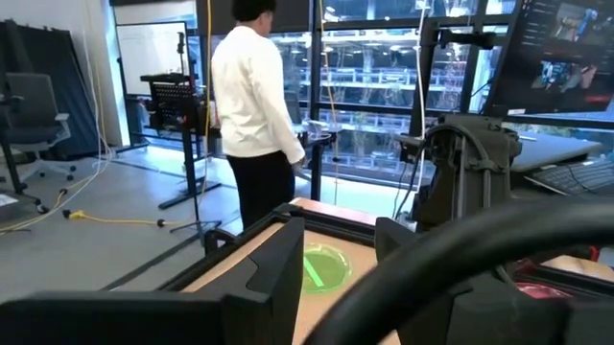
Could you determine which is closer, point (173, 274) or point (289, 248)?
point (289, 248)

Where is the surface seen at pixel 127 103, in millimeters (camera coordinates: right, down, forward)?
(-2750, -1081, 4640)

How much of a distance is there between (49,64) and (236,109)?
4.276 m

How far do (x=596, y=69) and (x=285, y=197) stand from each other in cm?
129.6

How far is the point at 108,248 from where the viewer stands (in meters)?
2.240

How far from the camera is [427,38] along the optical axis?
1025mm

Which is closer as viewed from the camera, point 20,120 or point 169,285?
point 169,285

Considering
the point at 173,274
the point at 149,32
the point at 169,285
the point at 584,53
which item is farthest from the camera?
the point at 149,32

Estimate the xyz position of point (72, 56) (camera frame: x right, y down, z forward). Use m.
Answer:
(-3.364, -1.698, 4.352)

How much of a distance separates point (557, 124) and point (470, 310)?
327.0cm

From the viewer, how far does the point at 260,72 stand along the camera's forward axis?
131.7cm

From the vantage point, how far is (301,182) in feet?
10.522

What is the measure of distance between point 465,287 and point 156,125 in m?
2.877

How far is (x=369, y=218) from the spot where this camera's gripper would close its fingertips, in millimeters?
709

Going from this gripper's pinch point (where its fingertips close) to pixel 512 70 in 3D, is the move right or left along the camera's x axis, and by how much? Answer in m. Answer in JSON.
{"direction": "right", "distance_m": 0.503}

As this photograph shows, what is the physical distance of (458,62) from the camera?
9.391 feet

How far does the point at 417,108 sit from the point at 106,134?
5.072 metres

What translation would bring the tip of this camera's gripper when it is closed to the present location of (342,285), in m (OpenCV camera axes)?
(0.050, 0.179, 0.450)

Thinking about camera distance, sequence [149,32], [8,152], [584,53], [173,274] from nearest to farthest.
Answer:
[584,53] → [173,274] → [8,152] → [149,32]

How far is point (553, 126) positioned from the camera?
2585 mm

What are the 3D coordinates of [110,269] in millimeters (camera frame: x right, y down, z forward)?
(-1297, 614, 2006)

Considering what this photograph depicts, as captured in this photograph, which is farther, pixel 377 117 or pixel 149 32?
pixel 149 32

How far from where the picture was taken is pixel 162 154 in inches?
179.65

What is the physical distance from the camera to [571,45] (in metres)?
0.826

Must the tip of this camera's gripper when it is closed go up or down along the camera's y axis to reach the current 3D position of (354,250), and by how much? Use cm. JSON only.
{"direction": "down", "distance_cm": 14.3}

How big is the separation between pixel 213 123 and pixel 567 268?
237.7cm

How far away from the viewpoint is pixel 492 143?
1.147 ft
